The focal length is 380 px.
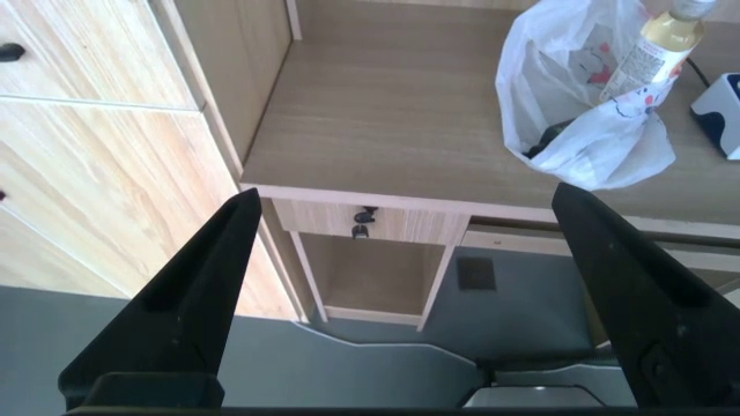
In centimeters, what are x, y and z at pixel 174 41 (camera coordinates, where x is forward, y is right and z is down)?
(36.2, -18.4, -16.8)

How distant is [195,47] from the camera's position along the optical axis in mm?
382

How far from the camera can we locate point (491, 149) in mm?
547

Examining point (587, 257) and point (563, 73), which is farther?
point (563, 73)

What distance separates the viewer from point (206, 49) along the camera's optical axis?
15.94 inches

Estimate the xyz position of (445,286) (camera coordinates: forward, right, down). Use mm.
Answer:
(1199, 241, 211)

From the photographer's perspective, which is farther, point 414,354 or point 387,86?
point 414,354

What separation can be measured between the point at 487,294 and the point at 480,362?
209mm

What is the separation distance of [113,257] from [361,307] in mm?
591

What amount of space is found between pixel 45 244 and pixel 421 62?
841mm

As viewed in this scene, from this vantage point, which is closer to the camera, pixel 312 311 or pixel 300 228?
pixel 300 228

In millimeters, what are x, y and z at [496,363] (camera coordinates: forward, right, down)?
(1073, 357, 405)

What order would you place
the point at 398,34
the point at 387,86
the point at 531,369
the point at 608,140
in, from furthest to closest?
1. the point at 531,369
2. the point at 398,34
3. the point at 387,86
4. the point at 608,140

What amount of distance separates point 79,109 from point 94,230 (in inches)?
13.97

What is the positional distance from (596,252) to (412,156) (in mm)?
441

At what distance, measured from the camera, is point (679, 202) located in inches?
19.79

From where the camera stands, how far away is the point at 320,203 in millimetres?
545

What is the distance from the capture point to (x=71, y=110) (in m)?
0.443

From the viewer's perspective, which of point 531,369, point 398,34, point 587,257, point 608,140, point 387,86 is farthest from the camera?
point 531,369

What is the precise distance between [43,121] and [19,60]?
9.5 cm

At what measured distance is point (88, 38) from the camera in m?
0.359

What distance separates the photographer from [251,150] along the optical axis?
1.767 ft

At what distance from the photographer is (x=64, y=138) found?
1.604ft
